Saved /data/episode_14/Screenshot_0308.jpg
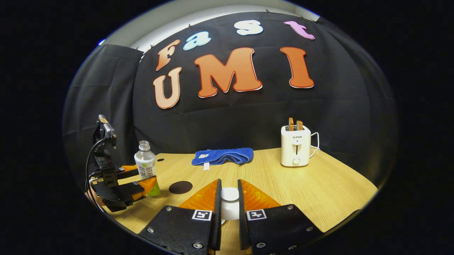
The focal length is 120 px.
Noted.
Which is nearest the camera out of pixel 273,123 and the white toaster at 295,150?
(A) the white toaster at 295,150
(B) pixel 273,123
(A)
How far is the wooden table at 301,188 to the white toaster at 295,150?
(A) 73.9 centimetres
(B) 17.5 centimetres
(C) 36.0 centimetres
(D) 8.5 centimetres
(B)
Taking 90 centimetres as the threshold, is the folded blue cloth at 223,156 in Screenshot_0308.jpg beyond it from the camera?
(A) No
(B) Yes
(A)
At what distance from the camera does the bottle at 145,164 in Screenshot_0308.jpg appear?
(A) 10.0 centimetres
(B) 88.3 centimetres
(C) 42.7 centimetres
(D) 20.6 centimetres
(D)
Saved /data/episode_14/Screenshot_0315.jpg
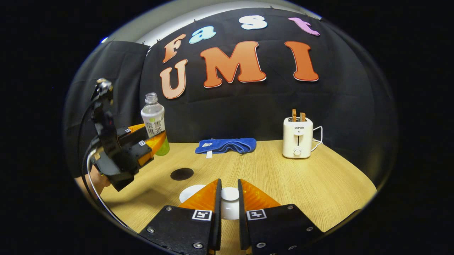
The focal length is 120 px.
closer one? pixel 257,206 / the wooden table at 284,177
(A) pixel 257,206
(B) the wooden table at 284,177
(A)
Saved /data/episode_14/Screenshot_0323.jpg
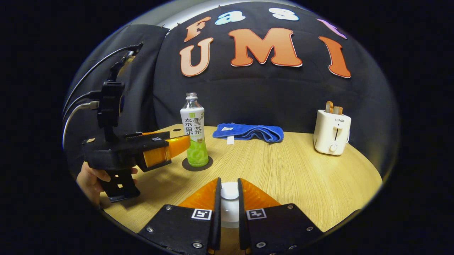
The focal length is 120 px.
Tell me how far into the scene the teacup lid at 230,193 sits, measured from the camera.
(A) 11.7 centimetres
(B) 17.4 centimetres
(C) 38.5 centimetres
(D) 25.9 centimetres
(A)
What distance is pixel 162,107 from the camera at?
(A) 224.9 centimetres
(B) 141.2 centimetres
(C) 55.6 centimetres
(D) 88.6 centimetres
(D)
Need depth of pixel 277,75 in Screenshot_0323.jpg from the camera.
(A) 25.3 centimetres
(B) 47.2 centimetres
(B)
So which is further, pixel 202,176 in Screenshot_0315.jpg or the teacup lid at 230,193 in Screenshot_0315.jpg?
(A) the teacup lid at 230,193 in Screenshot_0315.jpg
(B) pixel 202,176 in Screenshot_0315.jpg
(B)
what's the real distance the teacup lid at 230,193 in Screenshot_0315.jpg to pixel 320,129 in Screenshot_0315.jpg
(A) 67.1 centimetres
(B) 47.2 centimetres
(A)
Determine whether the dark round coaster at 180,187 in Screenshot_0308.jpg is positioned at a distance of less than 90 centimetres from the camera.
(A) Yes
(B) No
(A)
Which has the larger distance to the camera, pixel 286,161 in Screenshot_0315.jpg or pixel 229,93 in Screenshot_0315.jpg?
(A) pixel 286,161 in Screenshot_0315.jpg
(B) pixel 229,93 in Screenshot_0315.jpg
(B)
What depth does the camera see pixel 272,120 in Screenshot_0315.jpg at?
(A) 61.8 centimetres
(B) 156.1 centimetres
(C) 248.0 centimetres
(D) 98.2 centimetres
(A)
